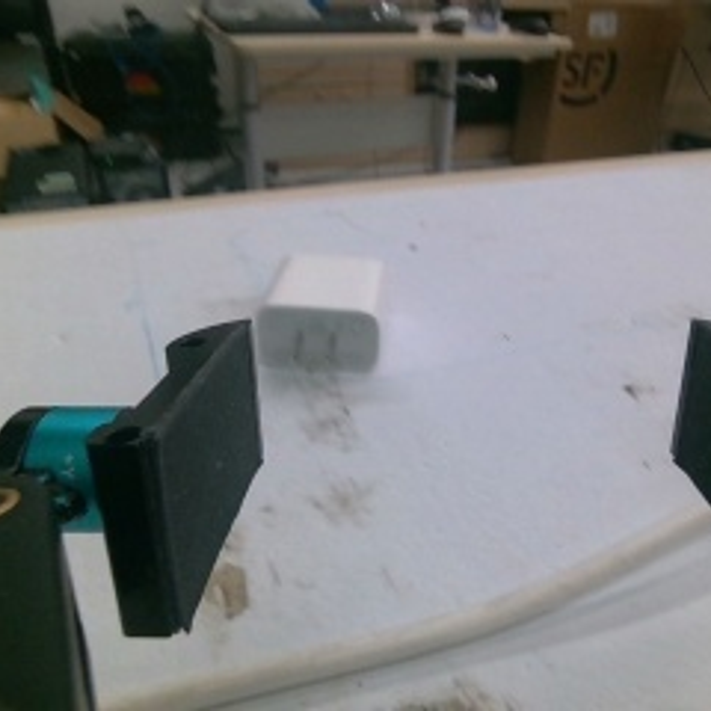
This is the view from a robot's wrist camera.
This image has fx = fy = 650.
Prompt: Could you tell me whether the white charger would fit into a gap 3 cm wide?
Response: No

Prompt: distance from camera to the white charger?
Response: Roughly 24.5 cm from the viewpoint.

